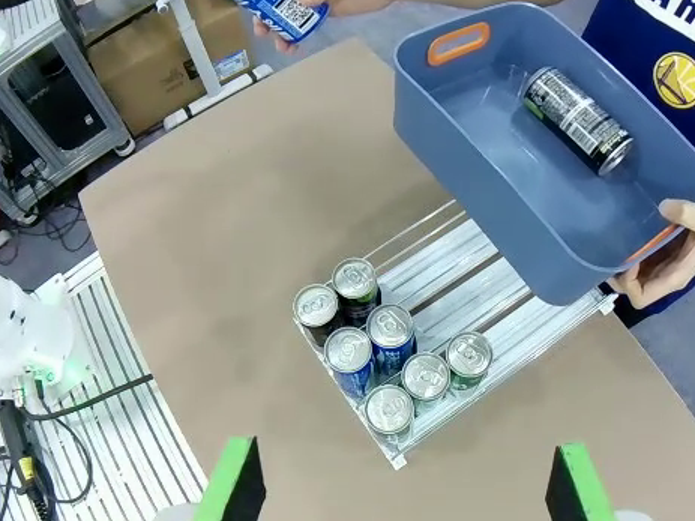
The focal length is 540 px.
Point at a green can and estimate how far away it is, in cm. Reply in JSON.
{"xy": [469, 349], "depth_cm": 57.8}
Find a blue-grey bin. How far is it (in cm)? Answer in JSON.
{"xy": [443, 120], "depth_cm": 44.0}
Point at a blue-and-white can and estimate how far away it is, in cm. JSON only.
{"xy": [279, 5], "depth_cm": 45.7}
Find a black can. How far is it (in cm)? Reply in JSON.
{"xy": [586, 128], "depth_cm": 48.2}
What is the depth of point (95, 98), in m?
1.594
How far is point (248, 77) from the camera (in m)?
2.040
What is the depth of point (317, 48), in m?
2.108
